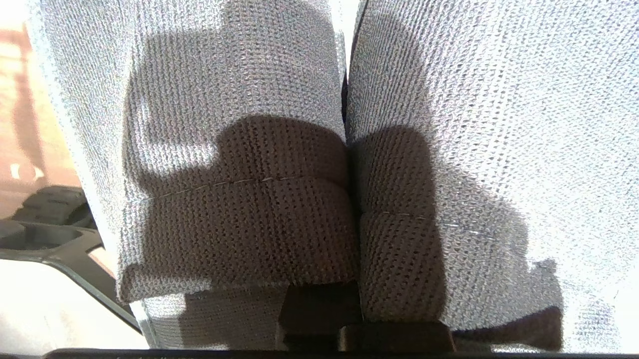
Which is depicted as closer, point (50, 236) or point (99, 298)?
point (99, 298)

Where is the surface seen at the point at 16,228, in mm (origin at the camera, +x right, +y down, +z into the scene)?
(-291, 46, 303)

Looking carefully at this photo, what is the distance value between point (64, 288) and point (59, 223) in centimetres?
14.6

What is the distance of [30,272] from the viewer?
261 millimetres

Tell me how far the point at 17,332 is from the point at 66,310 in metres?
0.050

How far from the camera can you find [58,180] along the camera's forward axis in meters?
0.491

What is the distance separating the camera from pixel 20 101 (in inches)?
18.47

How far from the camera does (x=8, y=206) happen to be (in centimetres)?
49.5

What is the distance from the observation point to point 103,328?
0.274 metres

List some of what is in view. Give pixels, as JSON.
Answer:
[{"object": "slippers", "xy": [319, 149]}]

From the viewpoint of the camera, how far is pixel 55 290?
264 millimetres

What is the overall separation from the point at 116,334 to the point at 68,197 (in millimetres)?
222

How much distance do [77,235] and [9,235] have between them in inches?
1.94

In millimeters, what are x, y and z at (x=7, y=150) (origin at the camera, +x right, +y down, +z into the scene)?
(-473, -45, 480)

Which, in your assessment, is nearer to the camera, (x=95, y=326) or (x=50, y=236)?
(x=95, y=326)

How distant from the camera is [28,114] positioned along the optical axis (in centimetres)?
47.2

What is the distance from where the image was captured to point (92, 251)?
0.977 feet
